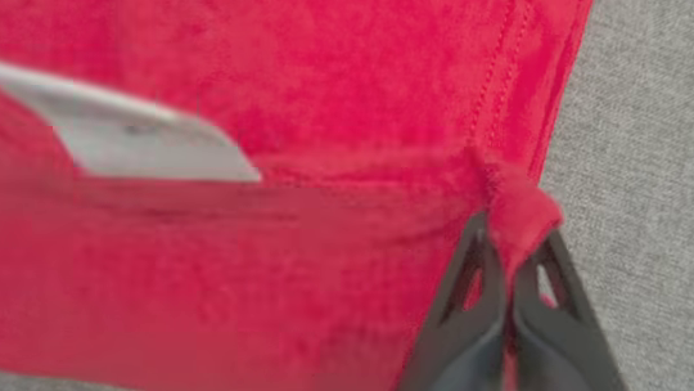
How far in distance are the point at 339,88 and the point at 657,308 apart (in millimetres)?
97

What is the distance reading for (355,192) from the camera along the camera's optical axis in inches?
5.93

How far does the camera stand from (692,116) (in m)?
0.155

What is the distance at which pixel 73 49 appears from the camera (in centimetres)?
16.5

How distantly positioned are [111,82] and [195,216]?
0.038m

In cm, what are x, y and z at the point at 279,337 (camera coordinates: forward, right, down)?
(14.9, -1.4, 3.2)

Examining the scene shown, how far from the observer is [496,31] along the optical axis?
6.22 inches

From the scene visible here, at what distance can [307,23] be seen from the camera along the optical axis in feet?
0.530

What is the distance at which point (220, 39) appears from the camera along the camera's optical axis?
0.161 m

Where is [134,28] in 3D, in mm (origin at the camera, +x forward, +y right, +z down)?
(162, -49, -39)

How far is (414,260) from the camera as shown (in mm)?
147

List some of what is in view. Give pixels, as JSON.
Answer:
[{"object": "small white label", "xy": [126, 134]}]

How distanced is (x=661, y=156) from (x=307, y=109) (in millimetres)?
91

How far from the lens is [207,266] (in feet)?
0.496
